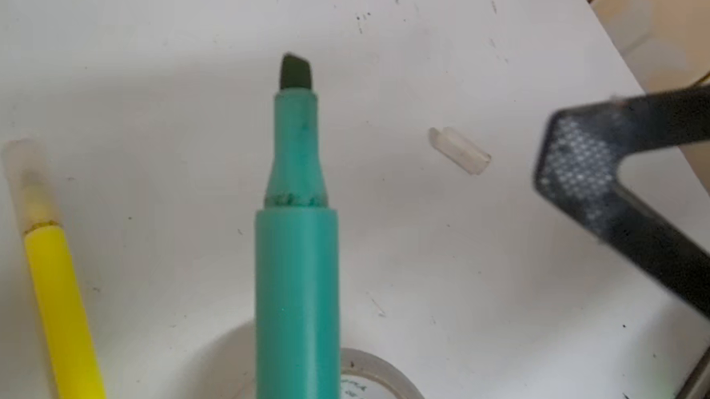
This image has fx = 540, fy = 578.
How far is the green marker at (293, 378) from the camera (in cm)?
9.1
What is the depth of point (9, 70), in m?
0.238
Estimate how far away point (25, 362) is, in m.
0.200
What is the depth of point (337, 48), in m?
0.347
